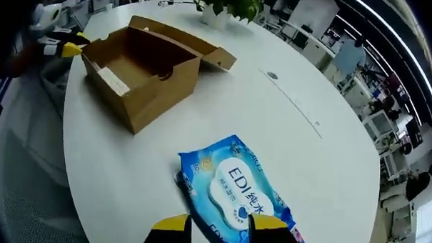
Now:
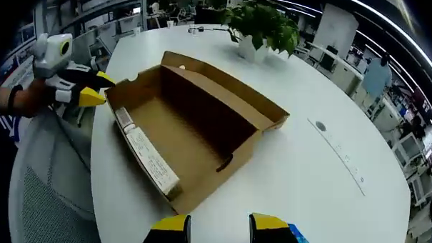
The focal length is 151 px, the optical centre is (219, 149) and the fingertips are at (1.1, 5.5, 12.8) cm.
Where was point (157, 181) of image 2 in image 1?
[117, 92]
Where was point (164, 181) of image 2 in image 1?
[122, 91]
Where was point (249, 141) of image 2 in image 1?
[190, 65]
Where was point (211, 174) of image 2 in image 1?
[156, 81]
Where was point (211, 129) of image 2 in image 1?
[165, 68]
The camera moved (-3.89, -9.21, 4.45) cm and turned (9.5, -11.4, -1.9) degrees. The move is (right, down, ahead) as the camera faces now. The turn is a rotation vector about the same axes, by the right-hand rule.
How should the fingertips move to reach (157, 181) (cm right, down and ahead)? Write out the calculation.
In image 1: (117, 92)
Lens distortion: too large to triangulate
Depth ≈ 17.2 cm
Right of the camera ≈ -7.6 cm
Down from the camera ≈ 3.9 cm
From the fingertips = (right, down, depth) − fingertips = (-7.6, 3.9, 17.2) − (1.1, 5.5, 12.8) = (-8.7, -1.6, 4.4) cm
Between the fingers? no
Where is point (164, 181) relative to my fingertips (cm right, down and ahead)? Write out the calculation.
In image 1: (122, 91)
Lens distortion: too large to triangulate
Depth ≈ 17.5 cm
Right of the camera ≈ -6.7 cm
Down from the camera ≈ 4.0 cm
From the fingertips = (right, down, depth) − fingertips = (-6.7, 4.0, 17.5) − (1.1, 5.5, 12.8) = (-7.8, -1.5, 4.7) cm
Between the fingers? no
